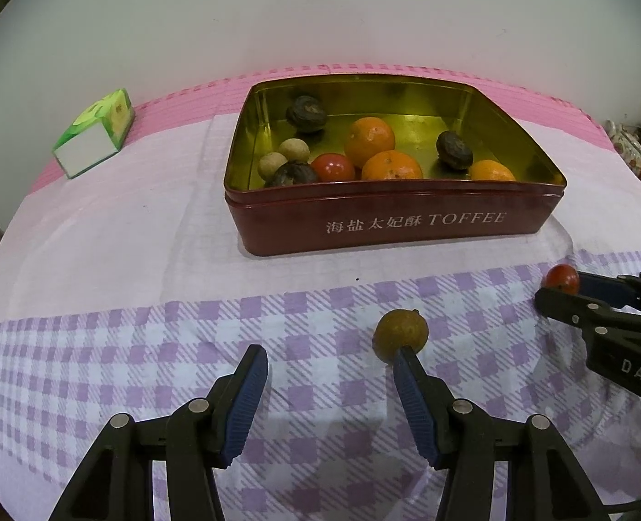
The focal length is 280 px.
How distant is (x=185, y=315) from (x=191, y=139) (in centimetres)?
21.5

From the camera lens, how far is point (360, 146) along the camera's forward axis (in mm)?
191

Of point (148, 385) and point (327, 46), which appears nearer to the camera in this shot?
point (148, 385)

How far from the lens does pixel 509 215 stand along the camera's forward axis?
0.16m

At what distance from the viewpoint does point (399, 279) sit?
160mm

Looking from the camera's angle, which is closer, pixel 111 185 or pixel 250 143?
pixel 250 143

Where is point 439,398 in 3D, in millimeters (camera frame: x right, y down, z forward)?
(38, 43, 76)

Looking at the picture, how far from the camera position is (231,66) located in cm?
36.7

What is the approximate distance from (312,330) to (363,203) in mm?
72

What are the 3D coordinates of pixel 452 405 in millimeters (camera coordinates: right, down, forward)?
(40, 43, 70)

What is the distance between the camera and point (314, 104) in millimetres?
242

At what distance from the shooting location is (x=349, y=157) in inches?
8.00

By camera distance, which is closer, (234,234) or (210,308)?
(210,308)

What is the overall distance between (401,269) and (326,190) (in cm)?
6.7

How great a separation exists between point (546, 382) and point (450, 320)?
0.08 m

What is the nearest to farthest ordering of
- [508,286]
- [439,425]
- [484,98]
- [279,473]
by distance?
[439,425] → [279,473] → [508,286] → [484,98]

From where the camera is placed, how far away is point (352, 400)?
0.12 metres

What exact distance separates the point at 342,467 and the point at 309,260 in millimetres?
117

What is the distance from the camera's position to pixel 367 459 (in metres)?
0.11

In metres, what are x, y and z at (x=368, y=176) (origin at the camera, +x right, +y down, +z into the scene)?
(0.030, -0.054, 0.174)

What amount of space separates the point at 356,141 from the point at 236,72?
0.34 m

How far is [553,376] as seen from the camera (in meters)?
0.12

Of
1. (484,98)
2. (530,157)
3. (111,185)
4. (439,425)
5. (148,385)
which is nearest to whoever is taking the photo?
(439,425)
